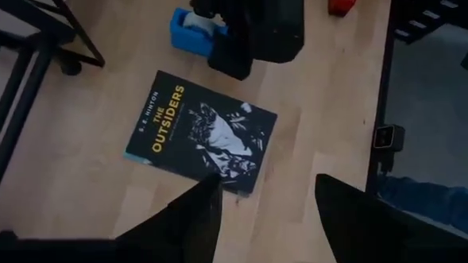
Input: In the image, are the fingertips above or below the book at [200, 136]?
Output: Below
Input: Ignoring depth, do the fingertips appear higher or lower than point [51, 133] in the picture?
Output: Lower
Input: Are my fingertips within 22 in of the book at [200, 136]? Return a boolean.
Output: True
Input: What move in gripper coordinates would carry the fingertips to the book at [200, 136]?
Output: Left by 3.2 in, then down by 3.2 in, then forward by 11.8 in
